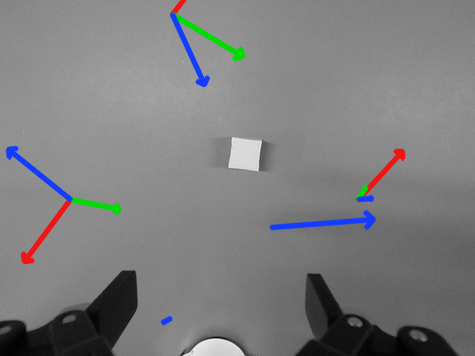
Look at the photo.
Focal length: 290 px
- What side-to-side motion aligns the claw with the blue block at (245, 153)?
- 20 mm right
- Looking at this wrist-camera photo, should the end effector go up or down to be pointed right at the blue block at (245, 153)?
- Up
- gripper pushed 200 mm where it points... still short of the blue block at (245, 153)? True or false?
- True
